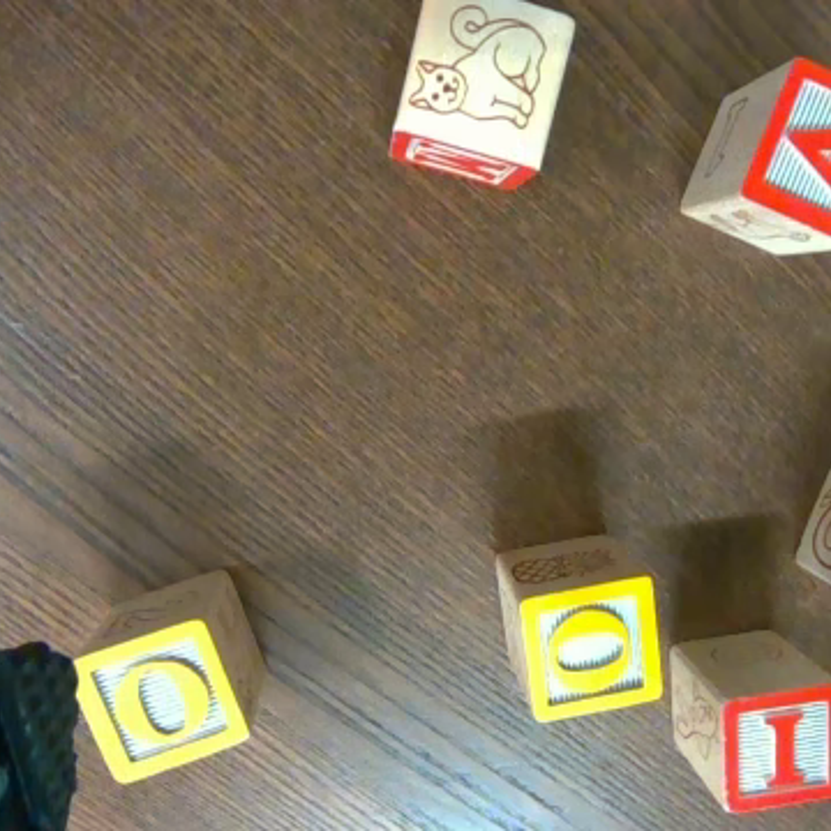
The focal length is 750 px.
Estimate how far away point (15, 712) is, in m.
0.077
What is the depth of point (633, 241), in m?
0.189
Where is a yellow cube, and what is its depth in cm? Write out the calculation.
Location: (573, 585)
Edge pixels: (568, 544), (596, 712)
Size in pixels = sqrt((596 - 568)^2 + (712 - 544)^2) = 170 px
Physical size: about 3.9 cm
Distance = focal length * physical size / size in pixels = 750 * 3.9 / 170 = 17.2 cm
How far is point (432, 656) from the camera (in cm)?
19.7
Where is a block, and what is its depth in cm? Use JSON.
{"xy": [804, 141], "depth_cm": 15.8}
